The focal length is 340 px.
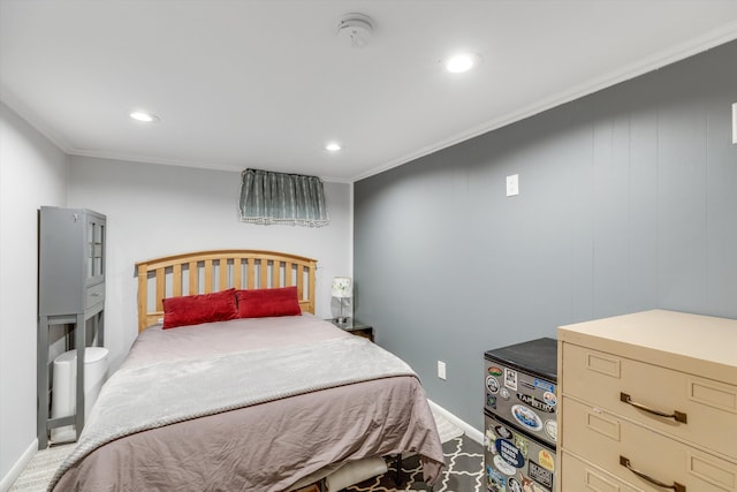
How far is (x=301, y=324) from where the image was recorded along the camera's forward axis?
3061mm

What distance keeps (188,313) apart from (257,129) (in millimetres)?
1764

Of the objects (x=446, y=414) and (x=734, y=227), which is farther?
(x=446, y=414)

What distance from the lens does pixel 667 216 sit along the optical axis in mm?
1556

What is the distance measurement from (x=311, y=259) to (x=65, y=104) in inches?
97.2

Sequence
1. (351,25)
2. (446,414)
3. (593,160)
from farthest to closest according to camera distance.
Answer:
1. (446,414)
2. (593,160)
3. (351,25)

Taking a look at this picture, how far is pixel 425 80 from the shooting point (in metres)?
1.78

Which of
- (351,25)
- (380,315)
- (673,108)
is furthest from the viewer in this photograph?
(380,315)

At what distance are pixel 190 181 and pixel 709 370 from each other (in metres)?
3.91

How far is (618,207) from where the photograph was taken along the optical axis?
172 cm

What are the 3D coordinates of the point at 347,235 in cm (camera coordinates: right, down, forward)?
(-27, -13, 427)

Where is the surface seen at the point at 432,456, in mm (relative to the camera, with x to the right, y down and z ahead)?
(340, 1122, 1817)

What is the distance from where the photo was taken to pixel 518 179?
2.21 m

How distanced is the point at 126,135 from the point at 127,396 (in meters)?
2.03

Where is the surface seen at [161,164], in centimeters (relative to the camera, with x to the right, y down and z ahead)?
(-205, -81, 339)

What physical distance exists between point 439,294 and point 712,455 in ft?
6.41

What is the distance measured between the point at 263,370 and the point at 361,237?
2341 millimetres

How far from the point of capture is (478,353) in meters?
2.49

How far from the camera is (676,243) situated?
1524 mm

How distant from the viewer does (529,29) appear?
1369 millimetres

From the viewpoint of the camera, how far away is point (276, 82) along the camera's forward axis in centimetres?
180

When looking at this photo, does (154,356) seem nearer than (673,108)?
No

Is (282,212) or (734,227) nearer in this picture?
(734,227)
